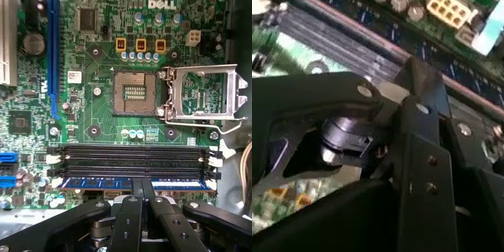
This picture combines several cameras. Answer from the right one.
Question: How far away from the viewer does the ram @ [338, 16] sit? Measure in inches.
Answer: 6.2 inches from the camera.

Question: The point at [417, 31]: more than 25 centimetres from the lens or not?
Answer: no

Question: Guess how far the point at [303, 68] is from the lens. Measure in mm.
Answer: Estimated at 204 millimetres.

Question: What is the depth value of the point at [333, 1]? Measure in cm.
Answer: It's roughly 15.9 centimetres from the lens.

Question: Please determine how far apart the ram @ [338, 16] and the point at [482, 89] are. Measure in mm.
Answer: ~75 millimetres

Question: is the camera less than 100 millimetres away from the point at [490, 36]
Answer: no

